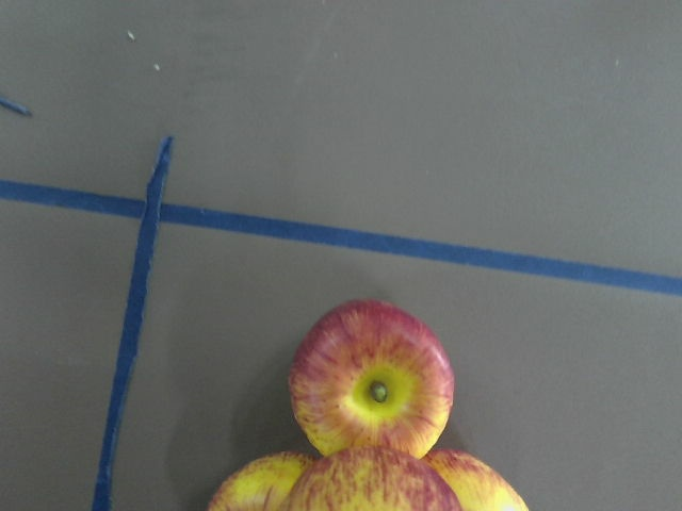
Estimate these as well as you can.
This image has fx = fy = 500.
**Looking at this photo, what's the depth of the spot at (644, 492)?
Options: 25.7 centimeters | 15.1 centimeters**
25.7 centimeters

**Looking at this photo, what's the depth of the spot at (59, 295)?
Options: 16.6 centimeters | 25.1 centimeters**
25.1 centimeters

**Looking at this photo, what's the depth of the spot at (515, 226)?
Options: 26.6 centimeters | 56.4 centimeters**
26.6 centimeters

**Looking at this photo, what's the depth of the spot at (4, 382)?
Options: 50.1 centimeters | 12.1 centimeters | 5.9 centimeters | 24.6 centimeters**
24.6 centimeters

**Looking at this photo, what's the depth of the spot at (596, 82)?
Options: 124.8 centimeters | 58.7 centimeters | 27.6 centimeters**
27.6 centimeters

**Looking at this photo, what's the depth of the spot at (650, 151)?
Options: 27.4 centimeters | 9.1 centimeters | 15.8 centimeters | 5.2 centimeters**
27.4 centimeters

